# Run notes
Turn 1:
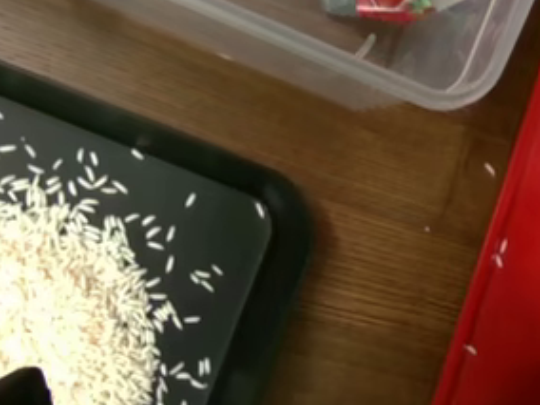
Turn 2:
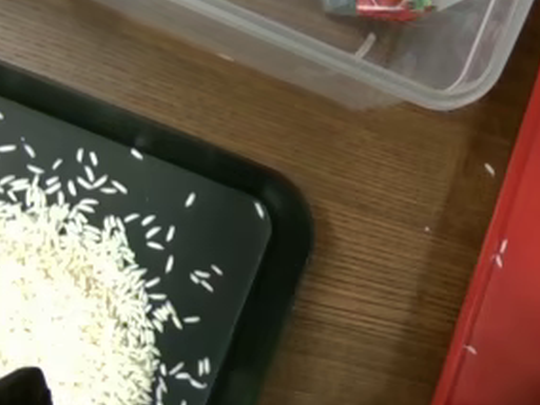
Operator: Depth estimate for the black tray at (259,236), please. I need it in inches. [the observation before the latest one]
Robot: 10.4 inches
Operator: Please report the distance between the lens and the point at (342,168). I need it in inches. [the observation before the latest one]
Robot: 10.7 inches
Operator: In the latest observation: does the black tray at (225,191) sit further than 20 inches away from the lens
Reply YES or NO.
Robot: NO
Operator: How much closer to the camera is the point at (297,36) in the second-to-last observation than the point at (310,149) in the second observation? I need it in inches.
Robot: 3.8 inches
